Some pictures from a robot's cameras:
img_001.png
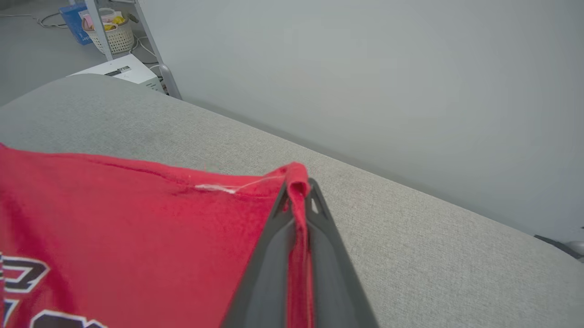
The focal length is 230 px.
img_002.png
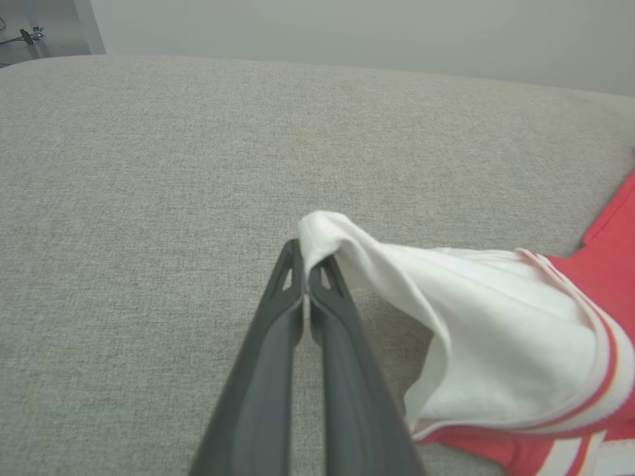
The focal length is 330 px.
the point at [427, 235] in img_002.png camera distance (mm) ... 207
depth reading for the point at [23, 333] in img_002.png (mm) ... 140
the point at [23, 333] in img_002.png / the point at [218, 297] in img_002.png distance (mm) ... 92
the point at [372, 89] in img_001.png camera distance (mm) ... 417
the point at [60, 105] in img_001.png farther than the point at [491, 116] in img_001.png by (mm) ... 65
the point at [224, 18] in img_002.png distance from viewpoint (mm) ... 516
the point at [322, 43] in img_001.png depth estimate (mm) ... 408
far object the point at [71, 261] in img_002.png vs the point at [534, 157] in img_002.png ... point at [534, 157] in img_002.png
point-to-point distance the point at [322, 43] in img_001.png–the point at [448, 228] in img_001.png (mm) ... 359
